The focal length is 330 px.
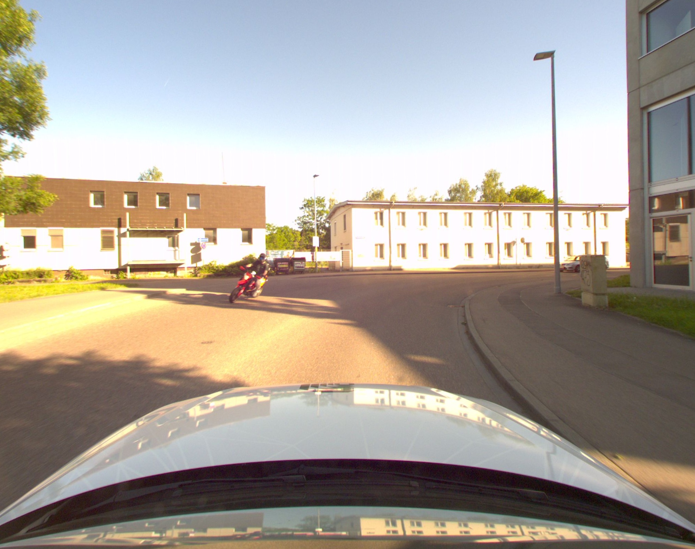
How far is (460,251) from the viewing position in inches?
1332

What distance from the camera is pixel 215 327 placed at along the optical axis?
7150 millimetres

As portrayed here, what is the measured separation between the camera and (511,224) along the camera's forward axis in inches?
1385

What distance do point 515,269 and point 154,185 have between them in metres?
34.3

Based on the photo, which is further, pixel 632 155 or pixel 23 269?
pixel 23 269

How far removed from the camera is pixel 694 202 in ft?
42.7

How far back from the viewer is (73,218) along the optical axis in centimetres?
2333

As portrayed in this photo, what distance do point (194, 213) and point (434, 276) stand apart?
20.0 metres

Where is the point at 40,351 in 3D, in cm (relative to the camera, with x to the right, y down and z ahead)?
(-489, 121, 501)

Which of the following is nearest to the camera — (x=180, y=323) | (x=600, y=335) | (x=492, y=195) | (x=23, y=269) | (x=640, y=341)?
(x=640, y=341)

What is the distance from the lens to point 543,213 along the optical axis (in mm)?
35741

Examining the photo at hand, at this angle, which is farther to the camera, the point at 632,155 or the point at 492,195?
the point at 492,195

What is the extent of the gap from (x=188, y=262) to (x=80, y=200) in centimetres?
891

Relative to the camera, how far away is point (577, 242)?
36.8 metres

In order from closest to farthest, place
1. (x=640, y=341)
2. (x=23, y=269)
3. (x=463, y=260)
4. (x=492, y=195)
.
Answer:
(x=640, y=341) → (x=23, y=269) → (x=463, y=260) → (x=492, y=195)

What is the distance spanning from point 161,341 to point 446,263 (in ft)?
100

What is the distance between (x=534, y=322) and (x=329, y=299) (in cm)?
640

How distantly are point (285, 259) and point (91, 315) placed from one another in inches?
785

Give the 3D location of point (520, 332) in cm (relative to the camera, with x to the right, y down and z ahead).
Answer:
(331, 108, 680)

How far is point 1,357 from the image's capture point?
4.73m

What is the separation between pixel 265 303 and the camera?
11.0 m

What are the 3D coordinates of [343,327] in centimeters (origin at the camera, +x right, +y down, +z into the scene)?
(-12, 115, 745)
